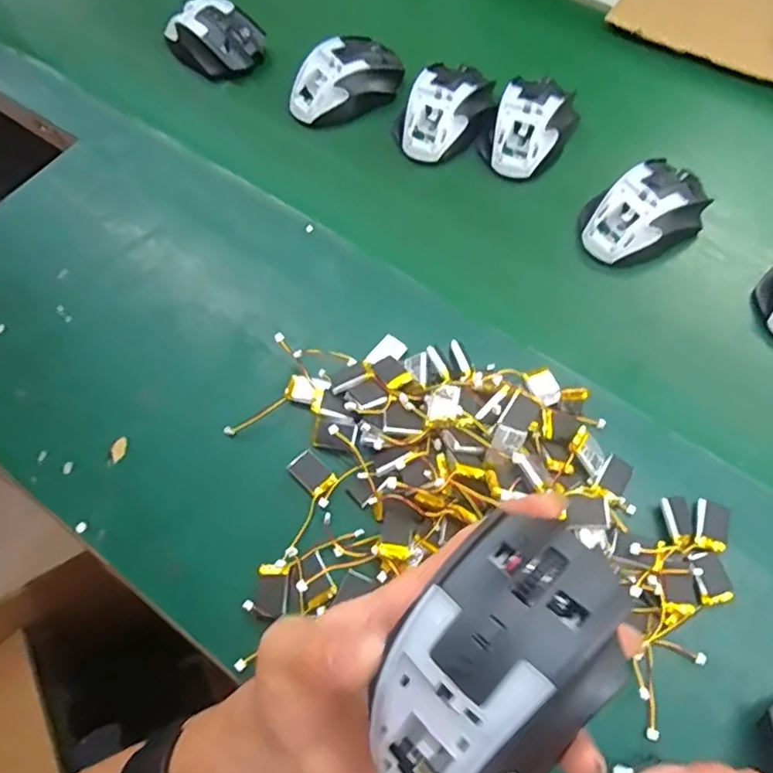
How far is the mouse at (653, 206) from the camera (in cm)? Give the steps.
Opposite edges: (584, 251), (698, 179)
Real size ≈ 11.3 cm
Size in pixels = √((698 − 584)² + (251 − 179)²) = 135 px
Focal length ≈ 580 px
Depth = focal length × real size ÷ size in pixels = 580 × 11.3 ÷ 135 = 48.5 cm
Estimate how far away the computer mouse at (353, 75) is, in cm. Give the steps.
Opposite edges: (293, 80), (402, 80)
Real size ≈ 10.4 cm
Size in pixels = 402 − 293 = 109 px
Depth = focal length × real size ÷ size in pixels = 580 × 10.4 ÷ 109 = 55.3 cm
